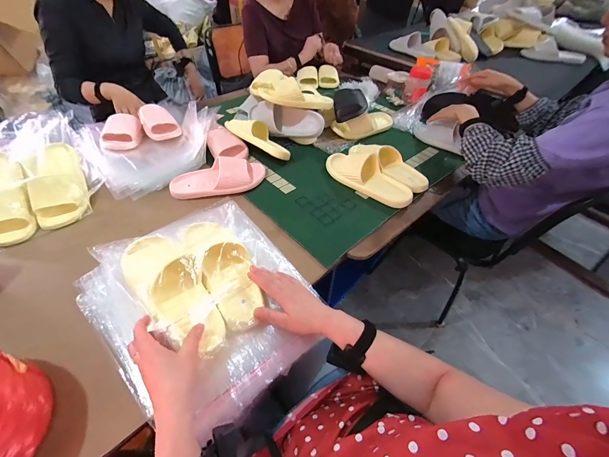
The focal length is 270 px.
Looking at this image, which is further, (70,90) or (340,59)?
(340,59)

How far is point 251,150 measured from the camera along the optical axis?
0.853m

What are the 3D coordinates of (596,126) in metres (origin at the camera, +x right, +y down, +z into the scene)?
(0.675, -0.236, 0.624)

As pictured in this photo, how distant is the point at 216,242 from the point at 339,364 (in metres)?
0.321

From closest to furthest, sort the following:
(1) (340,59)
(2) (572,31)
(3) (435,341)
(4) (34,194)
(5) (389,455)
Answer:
(5) (389,455)
(4) (34,194)
(3) (435,341)
(1) (340,59)
(2) (572,31)

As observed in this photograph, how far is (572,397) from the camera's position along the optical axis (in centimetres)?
109.8

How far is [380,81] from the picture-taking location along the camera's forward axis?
1.523m

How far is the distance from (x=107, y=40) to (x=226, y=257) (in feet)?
3.831

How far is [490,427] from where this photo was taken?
245mm

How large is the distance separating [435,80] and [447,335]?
1.221 m

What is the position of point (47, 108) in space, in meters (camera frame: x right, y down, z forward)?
(-1.969, -0.919, 2.068)

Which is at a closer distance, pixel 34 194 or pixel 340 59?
pixel 34 194

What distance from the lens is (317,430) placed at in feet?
1.331

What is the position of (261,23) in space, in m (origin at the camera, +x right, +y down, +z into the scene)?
(-0.209, -0.994, 1.311)

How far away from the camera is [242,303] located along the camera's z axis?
19.31 inches

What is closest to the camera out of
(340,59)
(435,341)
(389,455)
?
(389,455)

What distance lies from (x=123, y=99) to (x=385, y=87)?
1.186 metres

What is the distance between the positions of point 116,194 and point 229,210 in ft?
1.157

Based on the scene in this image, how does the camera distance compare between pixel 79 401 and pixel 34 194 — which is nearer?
pixel 79 401

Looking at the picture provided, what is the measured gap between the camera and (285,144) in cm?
95.5

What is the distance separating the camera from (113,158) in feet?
2.686

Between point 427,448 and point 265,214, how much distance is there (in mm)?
553

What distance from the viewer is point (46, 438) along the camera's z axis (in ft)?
1.271
